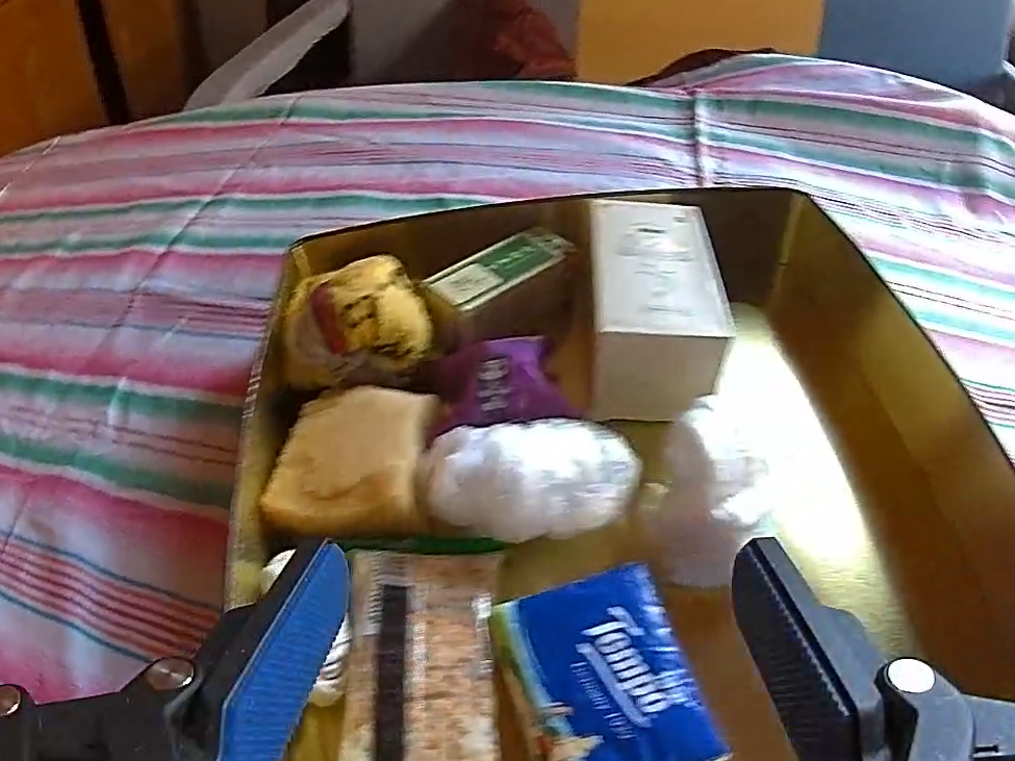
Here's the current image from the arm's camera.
Q: For this image, determine the depth of the white carton near (659, 298). (Unit: cm) Just the number.
A: 24.8
Q: Tell me if the white carton near (659, 298) is wider than 11 cm.
A: No.
Q: I'd like the distance from the camera to the blue tissue pack. (Unit: cm) Just the number.
A: 16.6
